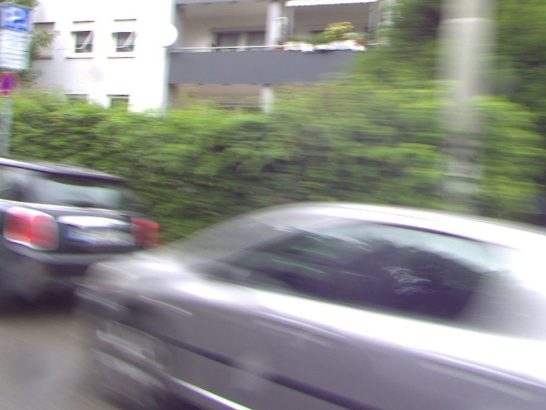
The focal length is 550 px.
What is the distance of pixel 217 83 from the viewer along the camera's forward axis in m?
19.2

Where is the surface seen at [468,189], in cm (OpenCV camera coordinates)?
(247, -19, 669)

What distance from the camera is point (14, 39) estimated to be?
1019 centimetres

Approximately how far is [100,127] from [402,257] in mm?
9667

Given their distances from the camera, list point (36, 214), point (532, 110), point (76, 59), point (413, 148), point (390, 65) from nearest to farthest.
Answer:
point (36, 214) < point (413, 148) < point (532, 110) < point (390, 65) < point (76, 59)

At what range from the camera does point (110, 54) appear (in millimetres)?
21949

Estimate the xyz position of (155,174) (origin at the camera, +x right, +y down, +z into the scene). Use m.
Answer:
(-2.11, -0.54, 10.72)

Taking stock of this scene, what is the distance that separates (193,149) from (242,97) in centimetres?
1139

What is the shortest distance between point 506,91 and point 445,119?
82.7 inches

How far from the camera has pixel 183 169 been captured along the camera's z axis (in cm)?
995

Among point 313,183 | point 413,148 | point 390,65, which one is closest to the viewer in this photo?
point 413,148

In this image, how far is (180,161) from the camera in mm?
10158

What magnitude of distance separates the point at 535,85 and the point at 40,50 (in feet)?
66.9

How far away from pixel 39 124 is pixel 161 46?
7.87 meters

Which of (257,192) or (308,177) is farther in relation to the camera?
(257,192)

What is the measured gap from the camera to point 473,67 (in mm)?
6718

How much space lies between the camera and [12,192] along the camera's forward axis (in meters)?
6.17

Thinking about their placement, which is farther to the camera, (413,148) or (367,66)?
(367,66)

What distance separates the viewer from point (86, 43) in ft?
73.7

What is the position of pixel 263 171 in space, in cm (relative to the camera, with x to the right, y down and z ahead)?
(-13, -53, 909)

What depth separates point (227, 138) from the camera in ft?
30.9

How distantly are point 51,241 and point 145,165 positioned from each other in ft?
16.5

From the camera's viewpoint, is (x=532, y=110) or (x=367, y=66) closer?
(x=532, y=110)
